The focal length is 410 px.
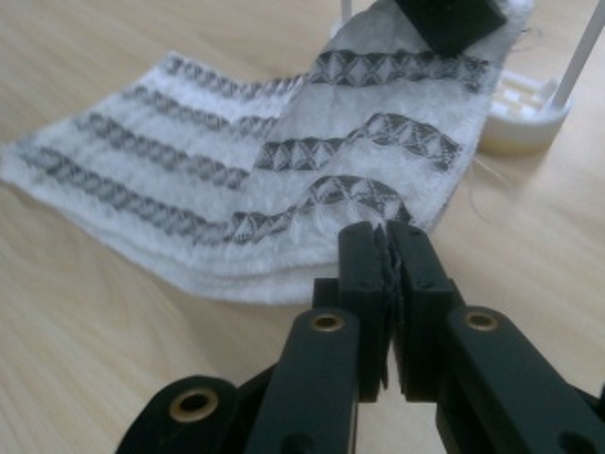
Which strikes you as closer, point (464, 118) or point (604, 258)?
point (464, 118)

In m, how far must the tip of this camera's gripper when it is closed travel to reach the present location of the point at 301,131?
0.072

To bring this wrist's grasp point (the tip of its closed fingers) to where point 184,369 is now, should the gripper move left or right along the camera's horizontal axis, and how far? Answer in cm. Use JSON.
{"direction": "left", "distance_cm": 6.7}

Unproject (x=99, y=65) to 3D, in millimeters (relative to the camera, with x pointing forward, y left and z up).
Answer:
(320, 151, 121)

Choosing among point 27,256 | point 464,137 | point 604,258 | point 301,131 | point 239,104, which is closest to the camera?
point 464,137

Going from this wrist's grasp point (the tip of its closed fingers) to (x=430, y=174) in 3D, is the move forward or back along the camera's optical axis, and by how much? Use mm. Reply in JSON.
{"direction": "forward", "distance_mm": 20}

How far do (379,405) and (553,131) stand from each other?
0.599ft

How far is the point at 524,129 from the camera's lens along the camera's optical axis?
0.728ft

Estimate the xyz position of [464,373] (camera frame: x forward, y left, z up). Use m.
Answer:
(0.060, -0.025, -0.022)

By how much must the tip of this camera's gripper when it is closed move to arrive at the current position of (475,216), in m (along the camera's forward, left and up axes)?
(0.099, -0.072, 0.012)

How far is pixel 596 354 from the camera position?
0.529ft

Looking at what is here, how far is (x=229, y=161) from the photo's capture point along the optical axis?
0.807 feet

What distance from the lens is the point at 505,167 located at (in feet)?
0.754

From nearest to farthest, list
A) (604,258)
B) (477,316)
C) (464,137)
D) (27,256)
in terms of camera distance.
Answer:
(477,316) → (464,137) → (604,258) → (27,256)

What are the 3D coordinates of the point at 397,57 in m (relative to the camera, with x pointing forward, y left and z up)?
(0.146, -0.035, 0.061)

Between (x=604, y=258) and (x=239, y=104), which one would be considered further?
(x=239, y=104)

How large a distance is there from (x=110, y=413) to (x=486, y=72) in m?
0.186

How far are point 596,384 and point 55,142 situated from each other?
314mm

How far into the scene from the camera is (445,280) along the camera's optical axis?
0.248 feet

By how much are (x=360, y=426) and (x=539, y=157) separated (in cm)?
18.5

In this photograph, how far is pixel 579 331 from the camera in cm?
16.8

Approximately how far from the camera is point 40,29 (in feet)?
1.171

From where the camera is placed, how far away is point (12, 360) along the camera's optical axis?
18.2 cm

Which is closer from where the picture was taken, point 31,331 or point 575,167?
point 31,331

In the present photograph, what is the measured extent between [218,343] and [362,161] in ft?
0.323

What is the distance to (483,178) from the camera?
8.87 inches

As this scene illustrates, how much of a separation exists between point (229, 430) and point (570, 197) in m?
0.227
